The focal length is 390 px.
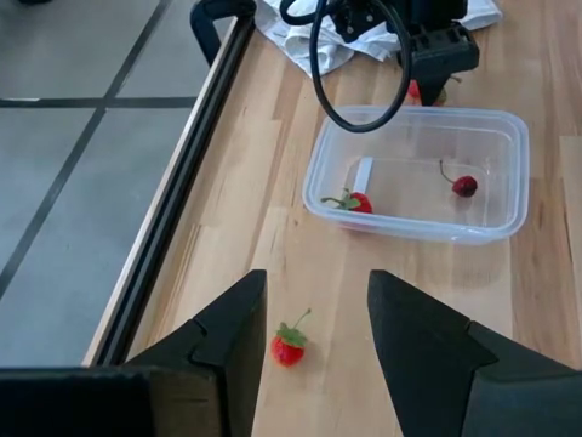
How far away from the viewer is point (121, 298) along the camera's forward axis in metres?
0.37

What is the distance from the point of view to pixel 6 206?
182.2 cm

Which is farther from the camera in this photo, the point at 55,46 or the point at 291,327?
the point at 55,46

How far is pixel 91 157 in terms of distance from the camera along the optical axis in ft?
6.08

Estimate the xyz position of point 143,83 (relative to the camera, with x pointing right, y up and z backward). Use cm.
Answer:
(-77.7, 71.1, -206.1)

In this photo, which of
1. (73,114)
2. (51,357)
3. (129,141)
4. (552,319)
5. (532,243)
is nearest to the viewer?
(552,319)

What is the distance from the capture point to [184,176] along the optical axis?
43.8cm

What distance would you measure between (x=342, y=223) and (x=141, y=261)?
0.20 meters

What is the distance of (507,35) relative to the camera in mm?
440

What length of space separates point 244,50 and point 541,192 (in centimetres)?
40.3

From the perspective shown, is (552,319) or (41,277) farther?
(41,277)

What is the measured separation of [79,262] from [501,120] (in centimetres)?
159.4

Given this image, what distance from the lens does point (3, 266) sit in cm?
163.7

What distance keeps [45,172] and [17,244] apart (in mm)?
386

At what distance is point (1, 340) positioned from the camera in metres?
1.45

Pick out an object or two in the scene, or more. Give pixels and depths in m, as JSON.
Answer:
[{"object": "dark cherry", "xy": [464, 183], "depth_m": 0.354}, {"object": "red strawberry", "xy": [353, 203], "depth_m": 0.371}, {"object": "loose strawberry", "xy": [289, 347], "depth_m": 0.314}]

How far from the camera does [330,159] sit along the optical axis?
413 millimetres

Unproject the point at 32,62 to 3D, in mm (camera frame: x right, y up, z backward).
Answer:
(-1627, 978, -2440)
